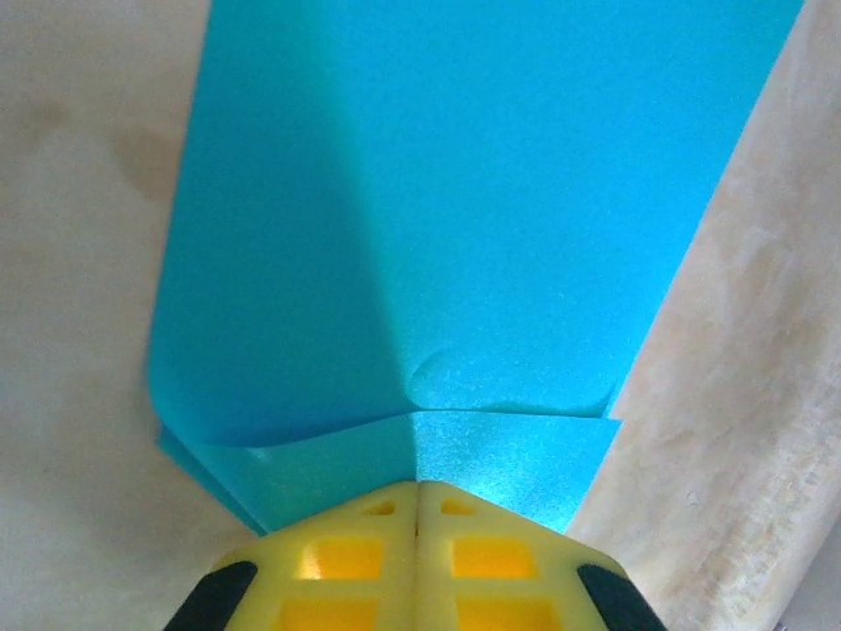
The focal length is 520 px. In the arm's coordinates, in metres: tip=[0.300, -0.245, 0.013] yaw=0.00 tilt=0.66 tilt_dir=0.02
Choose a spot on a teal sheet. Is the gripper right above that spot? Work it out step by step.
Teal sheet: pixel (447, 197)
Where the gripper would land: (412, 505)
Gap right in the picture: about 0.006 m
Gap up in the picture: about 0.055 m
Picture right, in the arm's axes = (cos(yaw), sin(yaw)) = (cos(0.00), sin(0.00)) = (1.000, 0.000)
Picture up, in the arm's axes = (-sin(yaw), cos(yaw)) = (0.000, 1.000)
Move = gap right * picture right + gap up * picture up = 0.006 * (1.000, 0.000) + 0.055 * (0.000, 1.000) = (0.006, 0.055) m
New position = tip + move = (0.300, -0.245) + (0.006, 0.055) = (0.306, -0.190) m
Length of the move = sqrt(0.006^2 + 0.055^2) = 0.055 m
Lined up (within 0.02 m)? 0.055 >= 0.02, so no
